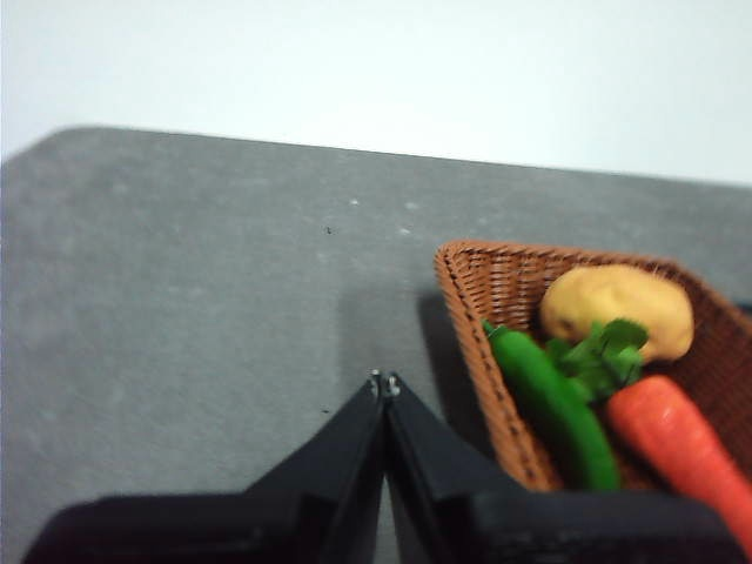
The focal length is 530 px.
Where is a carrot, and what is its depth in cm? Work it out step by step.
Position in the image: (682, 441)
Edge pixels: (674, 488), (720, 442)
Size in the image = √((720 - 674)² + (488 - 442)²) = 65 px
Actual size ≈ 3.3 cm
Distance = focal length · actual size / size in the image = 530 · 3.3 / 65 = 26.9 cm
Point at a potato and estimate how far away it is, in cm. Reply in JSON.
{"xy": [617, 308], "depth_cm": 33.0}
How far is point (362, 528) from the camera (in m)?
0.097
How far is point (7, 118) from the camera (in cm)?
65.9
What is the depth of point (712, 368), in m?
0.337
